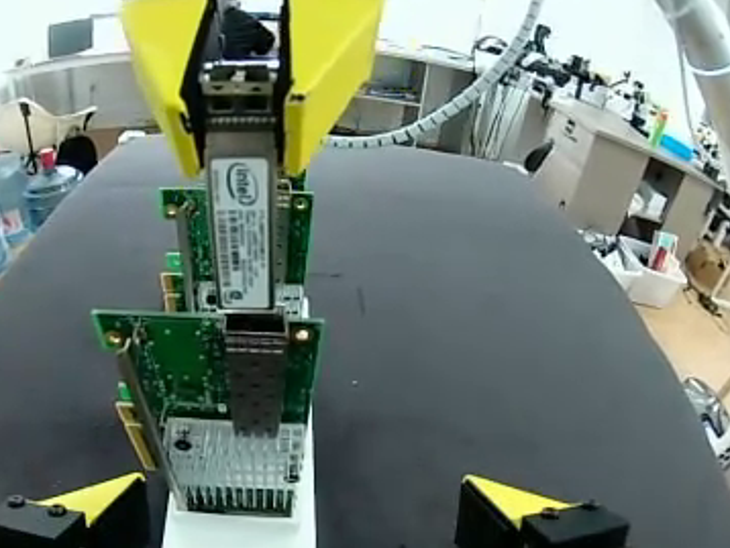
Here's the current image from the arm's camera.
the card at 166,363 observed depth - 0.11 m
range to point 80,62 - 1.83 m
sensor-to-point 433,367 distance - 0.31 m
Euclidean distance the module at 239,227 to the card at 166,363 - 0.05 m
